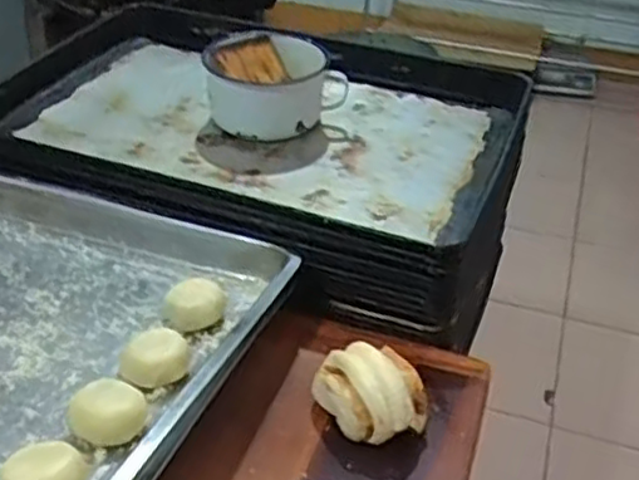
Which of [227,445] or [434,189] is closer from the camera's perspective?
[227,445]

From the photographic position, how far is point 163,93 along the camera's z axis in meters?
1.035

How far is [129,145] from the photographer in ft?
3.110

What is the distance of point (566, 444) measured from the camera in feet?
5.015

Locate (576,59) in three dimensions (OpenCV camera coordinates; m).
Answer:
(0.886, -0.620, 2.743)

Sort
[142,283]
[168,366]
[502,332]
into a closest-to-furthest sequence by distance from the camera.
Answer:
1. [168,366]
2. [142,283]
3. [502,332]

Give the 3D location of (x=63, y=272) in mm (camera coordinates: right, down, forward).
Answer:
(-249, 31, 783)

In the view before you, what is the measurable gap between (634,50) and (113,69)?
2122 millimetres

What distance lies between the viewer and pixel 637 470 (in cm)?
149.3

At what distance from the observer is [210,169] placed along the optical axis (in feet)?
2.994

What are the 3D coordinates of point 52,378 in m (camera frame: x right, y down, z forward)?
(-0.214, 0.111, 0.649)

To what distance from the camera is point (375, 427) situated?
2.109 feet

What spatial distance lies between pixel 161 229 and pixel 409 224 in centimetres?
25.6

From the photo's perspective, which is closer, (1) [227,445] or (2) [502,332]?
(1) [227,445]

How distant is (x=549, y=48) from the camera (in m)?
2.787

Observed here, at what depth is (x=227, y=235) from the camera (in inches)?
31.37

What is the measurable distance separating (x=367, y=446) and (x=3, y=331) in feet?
1.075

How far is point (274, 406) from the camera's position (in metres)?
0.694

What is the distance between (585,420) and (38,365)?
1.206 meters

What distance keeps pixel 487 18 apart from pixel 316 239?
226.3cm

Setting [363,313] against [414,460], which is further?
[363,313]

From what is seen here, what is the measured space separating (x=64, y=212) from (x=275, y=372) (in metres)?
0.297

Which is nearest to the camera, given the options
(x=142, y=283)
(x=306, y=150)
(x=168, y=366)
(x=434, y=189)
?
(x=168, y=366)
